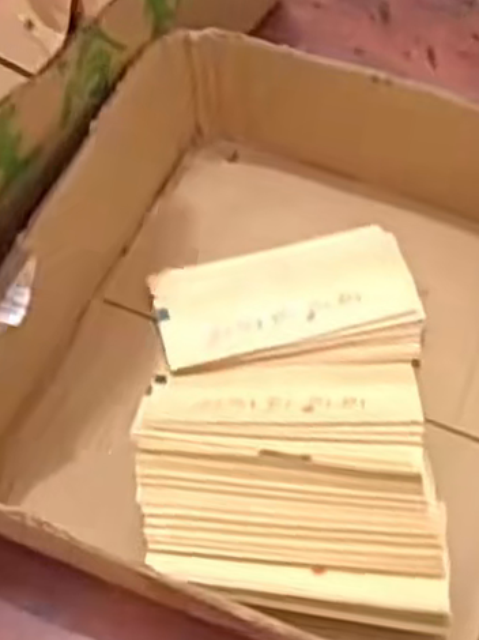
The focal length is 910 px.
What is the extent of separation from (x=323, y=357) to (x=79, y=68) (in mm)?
154

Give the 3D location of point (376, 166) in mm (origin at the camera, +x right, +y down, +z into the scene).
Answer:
(63, -70, 412)

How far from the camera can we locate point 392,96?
0.385 metres

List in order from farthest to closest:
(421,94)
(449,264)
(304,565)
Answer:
(449,264) → (421,94) → (304,565)

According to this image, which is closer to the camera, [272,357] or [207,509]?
[207,509]

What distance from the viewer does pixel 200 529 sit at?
0.346 m

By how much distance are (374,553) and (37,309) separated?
0.175m

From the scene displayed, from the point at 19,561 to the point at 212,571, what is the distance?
8.7 cm

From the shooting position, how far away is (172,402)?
0.377 metres

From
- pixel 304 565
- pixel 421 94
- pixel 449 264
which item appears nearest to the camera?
pixel 304 565

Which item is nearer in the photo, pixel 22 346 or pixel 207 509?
pixel 207 509

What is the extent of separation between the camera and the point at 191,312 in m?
0.401

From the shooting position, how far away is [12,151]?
1.158 feet

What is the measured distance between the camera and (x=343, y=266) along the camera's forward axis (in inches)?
16.08

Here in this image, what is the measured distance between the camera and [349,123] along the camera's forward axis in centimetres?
40.0

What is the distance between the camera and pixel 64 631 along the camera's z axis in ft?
1.214

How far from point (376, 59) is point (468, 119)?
0.125 m

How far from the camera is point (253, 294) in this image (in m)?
0.404

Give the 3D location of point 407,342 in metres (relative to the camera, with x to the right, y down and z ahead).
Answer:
(0.073, 0.010, 0.394)

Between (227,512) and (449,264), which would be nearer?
(227,512)

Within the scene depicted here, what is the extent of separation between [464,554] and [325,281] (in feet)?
0.428

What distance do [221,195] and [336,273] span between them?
0.254 feet

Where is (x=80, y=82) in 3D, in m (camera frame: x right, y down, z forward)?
(-0.063, -0.095, 0.368)
